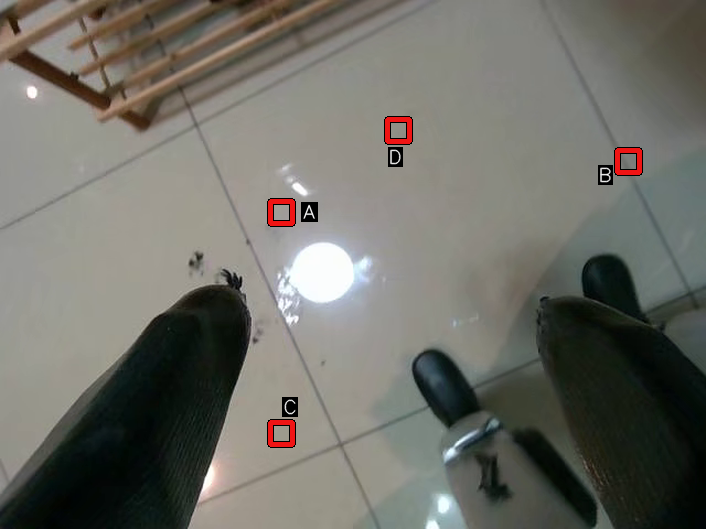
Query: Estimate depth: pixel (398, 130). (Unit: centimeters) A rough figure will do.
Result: 70
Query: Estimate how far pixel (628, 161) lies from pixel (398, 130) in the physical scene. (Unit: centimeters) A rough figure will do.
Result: 35
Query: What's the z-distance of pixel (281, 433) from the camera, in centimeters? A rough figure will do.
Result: 71
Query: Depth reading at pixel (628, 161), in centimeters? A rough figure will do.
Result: 68
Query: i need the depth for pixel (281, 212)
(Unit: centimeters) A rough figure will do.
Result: 72
